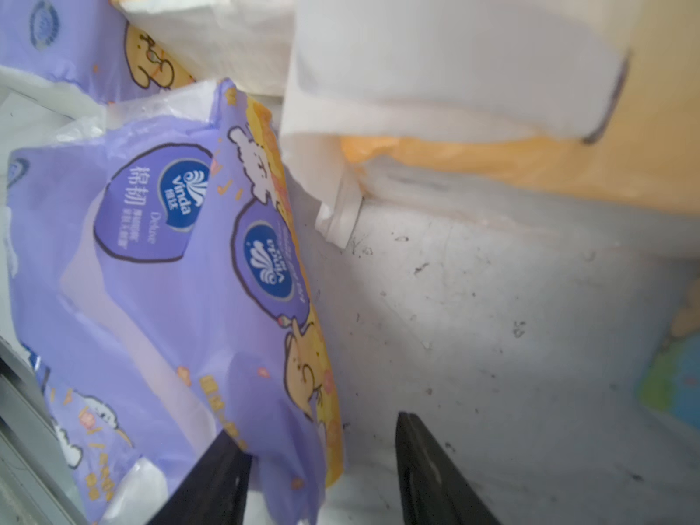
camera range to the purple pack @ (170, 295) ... 7cm.
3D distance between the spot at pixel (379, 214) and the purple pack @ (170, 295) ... 8cm.
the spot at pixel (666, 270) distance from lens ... 9cm.
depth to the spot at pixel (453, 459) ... 10cm.
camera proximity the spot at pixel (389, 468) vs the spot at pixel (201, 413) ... The spot at pixel (201, 413).
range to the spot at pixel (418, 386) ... 11cm.
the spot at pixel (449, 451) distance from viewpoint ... 10cm.
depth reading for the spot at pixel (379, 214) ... 12cm.
